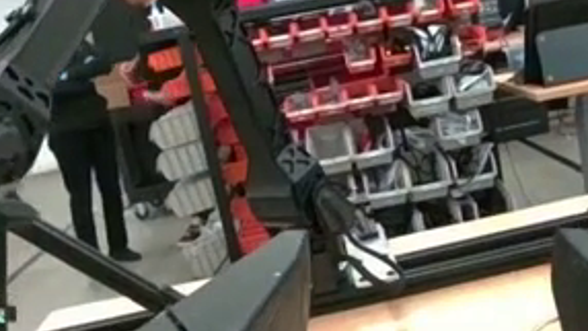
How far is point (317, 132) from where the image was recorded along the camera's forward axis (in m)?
2.415

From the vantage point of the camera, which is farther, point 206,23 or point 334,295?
point 334,295

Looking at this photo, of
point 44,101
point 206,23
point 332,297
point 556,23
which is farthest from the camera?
point 556,23

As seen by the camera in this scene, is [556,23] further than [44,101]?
Yes

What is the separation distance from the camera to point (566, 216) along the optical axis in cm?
77.7

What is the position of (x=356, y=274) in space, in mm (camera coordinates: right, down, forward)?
(70, 119, 731)

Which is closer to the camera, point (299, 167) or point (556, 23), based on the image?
point (299, 167)

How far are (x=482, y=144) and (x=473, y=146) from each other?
31 millimetres

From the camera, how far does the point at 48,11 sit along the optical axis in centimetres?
49.3

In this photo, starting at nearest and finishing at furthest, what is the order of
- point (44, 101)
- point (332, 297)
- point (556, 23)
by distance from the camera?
point (44, 101) → point (332, 297) → point (556, 23)

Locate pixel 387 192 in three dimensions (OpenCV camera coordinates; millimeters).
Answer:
(345, 96, 2411)

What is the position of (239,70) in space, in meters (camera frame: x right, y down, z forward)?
(-0.049, -0.089, 0.632)

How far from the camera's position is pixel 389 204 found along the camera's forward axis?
2407mm

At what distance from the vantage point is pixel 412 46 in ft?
7.547

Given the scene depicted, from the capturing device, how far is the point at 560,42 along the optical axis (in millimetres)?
2216

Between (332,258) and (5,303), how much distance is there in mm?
349

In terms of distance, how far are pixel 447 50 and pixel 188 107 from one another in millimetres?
1191

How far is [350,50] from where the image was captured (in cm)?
234.9

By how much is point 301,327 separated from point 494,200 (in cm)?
243.7

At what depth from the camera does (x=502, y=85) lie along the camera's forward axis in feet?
7.687

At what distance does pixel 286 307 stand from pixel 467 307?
0.603 meters

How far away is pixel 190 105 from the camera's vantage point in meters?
2.926

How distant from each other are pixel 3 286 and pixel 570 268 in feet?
1.404
